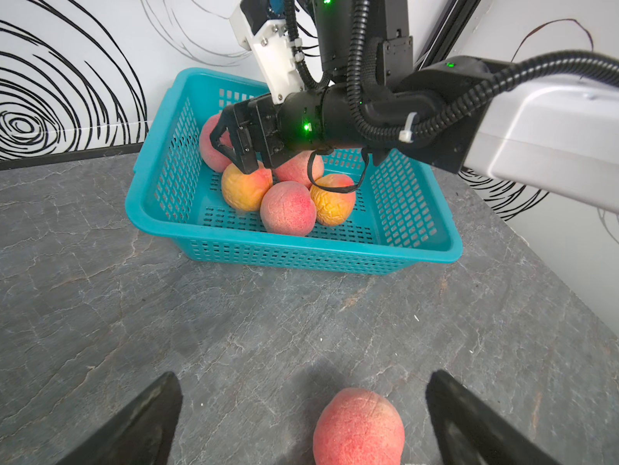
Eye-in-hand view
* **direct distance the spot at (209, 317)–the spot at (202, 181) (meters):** 0.19
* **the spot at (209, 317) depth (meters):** 0.29
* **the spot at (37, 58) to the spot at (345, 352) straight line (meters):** 0.50
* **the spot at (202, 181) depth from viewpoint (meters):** 0.38
